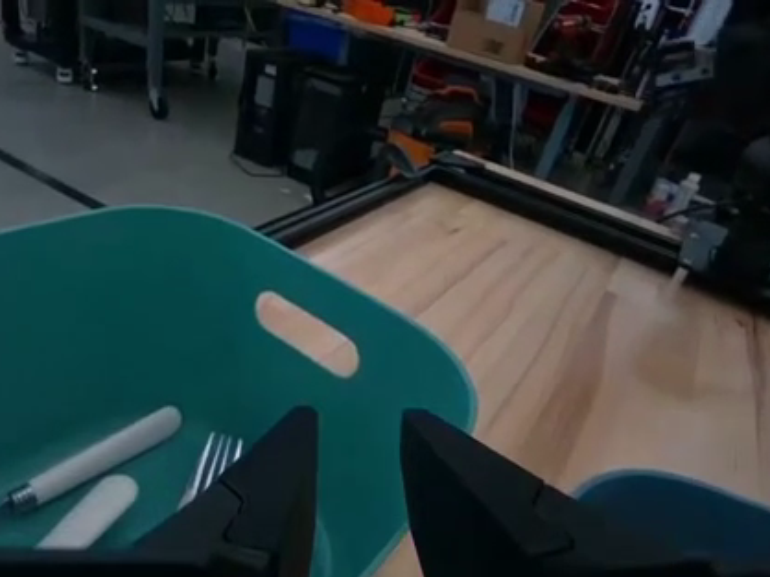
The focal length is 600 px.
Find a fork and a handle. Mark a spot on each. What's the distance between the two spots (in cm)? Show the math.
Fork: pixel (214, 443), depth ~ 31.5 cm
Handle: pixel (150, 432), depth ~ 30.1 cm
Difference across the image ~ 3.1 cm
Depth difference = 31.5 - 30.1 = 1.4 cm
Straight-line distance = sqrt(difference across the image**2 + depth difference**2) = sqrt(3.1**2 + 1.4**2) = 3.4 cm
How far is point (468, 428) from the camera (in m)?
0.195
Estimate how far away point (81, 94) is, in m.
3.608
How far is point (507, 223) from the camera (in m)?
0.704
